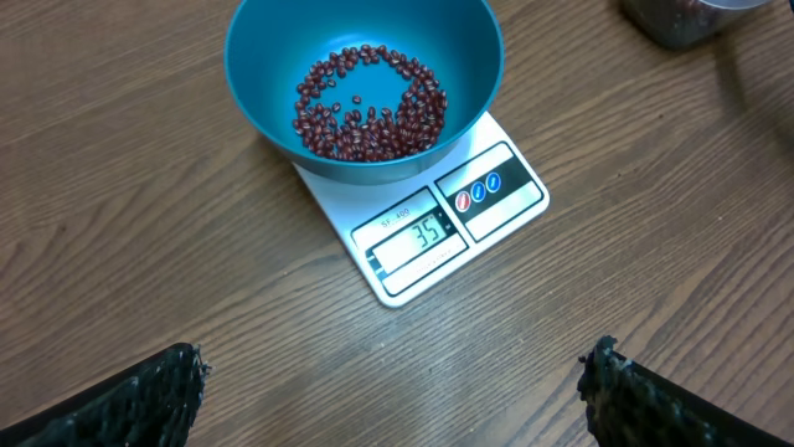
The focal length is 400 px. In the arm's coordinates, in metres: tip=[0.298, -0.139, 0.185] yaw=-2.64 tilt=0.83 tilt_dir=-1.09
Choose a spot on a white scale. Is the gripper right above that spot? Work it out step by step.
White scale: pixel (417, 224)
Where the gripper would land: (388, 377)
Error right in the image ≈ 0.019 m
Error up in the image ≈ 0.105 m
Image right, in the arm's axes = (cos(yaw), sin(yaw)) = (cos(-2.64), sin(-2.64)) = (-0.877, -0.481)
Image up, in the arm's axes = (-sin(yaw), cos(yaw)) = (0.481, -0.877)
Move = error right × image right + error up × image up = 0.019 × (-0.877, -0.481) + 0.105 × (0.481, -0.877) = (0.034, -0.101) m
Goal = tip + move = (0.298, -0.139) + (0.034, -0.101) = (0.332, -0.240) m
Distance to move = √(0.034² + (-0.101)²) = 0.107 m
Lined up (within 0.02 m)? 0.107 ≥ 0.02, so no
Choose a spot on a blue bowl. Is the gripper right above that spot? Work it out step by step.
Blue bowl: pixel (285, 36)
Where the gripper would land: (388, 377)
Error right in the image ≈ -0.078 m
Error up in the image ≈ 0.224 m
Image right, in the arm's axes = (cos(yaw), sin(yaw)) = (cos(-2.64), sin(-2.64)) = (-0.877, -0.481)
Image up, in the arm's axes = (-sin(yaw), cos(yaw)) = (0.481, -0.877)
Move = error right × image right + error up × image up = -0.078 × (-0.877, -0.481) + 0.224 × (0.481, -0.877) = (0.176, -0.159) m
Goal = tip + move = (0.298, -0.139) + (0.176, -0.159) = (0.474, -0.298) m
Distance to move = √(0.176² + (-0.159)²) = 0.237 m
Lined up (within 0.02 m)? 0.237 ≥ 0.02, so no
